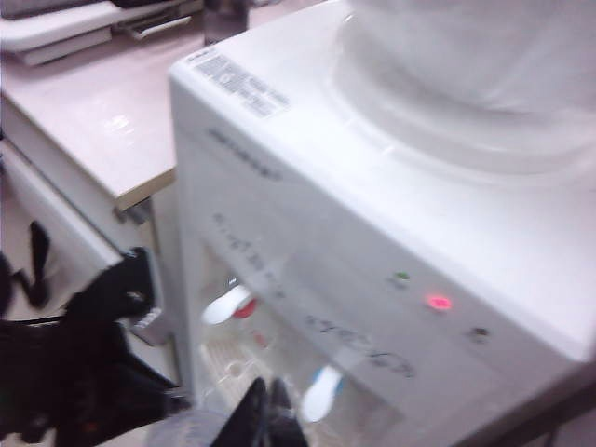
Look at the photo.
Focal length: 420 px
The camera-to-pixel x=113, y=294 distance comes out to 26.0 cm.
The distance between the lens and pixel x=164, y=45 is 67.6 cm.
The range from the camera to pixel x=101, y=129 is 53.2 cm.
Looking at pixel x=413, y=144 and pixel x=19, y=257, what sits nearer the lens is pixel x=413, y=144.
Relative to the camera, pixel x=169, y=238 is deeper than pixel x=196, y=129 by 28.3 cm.
